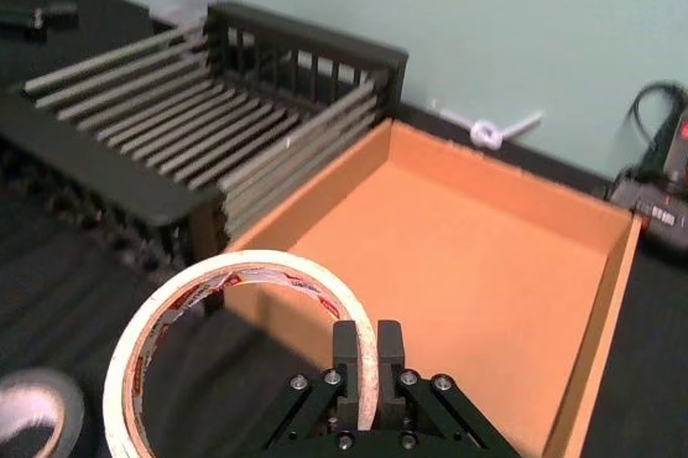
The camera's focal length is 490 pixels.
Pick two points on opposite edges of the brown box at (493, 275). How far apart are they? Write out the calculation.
Real size ≈ 20.5 cm
Endpoints: (333, 163), (606, 355)
Size in the image = √((606 - 333)² + (355 - 163)²) = 334 px
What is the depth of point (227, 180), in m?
0.271
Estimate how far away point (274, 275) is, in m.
0.196
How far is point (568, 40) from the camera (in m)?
0.396
